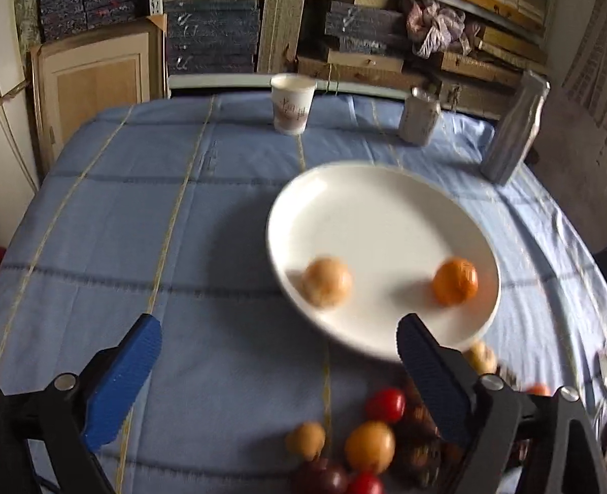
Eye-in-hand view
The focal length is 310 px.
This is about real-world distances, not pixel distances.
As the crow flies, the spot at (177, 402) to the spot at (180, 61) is 1318 millimeters.
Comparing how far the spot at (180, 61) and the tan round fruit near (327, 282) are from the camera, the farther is the spot at (180, 61).
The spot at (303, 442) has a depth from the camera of 187 millimeters.
